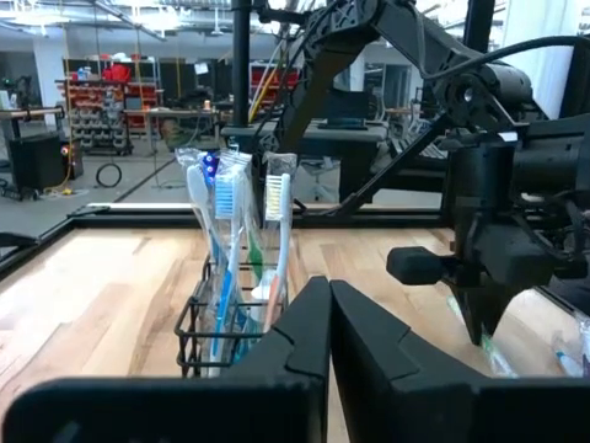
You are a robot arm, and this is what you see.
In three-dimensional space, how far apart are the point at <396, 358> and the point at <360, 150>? 1.11 m
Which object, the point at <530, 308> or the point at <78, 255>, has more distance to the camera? The point at <78, 255>
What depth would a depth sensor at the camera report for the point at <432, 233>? 0.75 m
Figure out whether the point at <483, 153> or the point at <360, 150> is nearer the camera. The point at <483, 153>
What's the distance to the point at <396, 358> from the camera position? 0.06 m
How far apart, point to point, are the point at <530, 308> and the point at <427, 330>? 0.16 m
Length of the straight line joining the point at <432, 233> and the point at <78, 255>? 0.61 m
